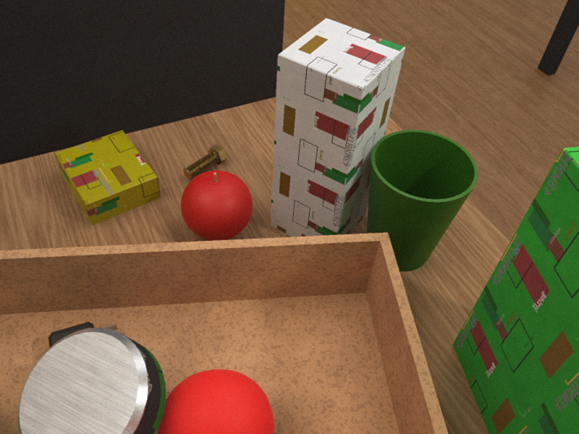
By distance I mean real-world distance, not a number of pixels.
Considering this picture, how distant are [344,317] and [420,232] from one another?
3.79 inches

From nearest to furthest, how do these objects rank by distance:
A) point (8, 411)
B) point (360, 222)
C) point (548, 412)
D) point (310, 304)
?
point (548, 412)
point (8, 411)
point (310, 304)
point (360, 222)

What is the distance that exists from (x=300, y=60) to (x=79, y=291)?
0.820ft

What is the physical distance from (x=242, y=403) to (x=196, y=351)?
110 millimetres

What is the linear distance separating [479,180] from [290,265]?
1.44 metres

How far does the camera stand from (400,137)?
1.549ft

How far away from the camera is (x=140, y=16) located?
0.76 m

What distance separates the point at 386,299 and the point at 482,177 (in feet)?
4.73

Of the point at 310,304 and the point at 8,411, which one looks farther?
the point at 310,304

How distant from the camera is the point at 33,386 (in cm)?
33.3

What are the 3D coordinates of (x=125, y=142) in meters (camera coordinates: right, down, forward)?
(-0.168, -0.077, 0.557)

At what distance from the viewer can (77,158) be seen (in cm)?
53.7

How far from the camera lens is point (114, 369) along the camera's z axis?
1.074 ft

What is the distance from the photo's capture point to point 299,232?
511mm

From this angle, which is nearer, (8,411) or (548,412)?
(548,412)

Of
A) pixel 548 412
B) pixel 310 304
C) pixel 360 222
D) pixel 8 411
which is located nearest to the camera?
pixel 548 412

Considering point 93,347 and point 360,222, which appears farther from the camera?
point 360,222

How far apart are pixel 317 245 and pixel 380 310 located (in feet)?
0.24

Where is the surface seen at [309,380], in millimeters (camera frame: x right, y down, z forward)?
(15, 127, 423)

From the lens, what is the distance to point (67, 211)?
0.53 m

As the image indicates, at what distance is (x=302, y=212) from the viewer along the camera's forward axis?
1.608 feet

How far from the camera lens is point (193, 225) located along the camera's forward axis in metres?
0.48

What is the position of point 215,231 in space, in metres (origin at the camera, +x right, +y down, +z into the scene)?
(-0.066, 0.012, 0.481)
